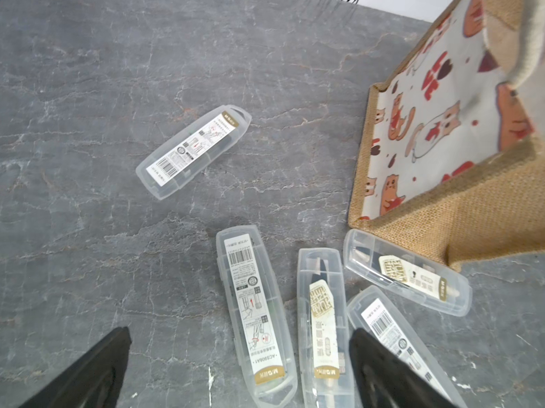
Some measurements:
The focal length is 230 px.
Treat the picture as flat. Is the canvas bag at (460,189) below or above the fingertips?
above
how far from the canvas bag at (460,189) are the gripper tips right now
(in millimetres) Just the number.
173
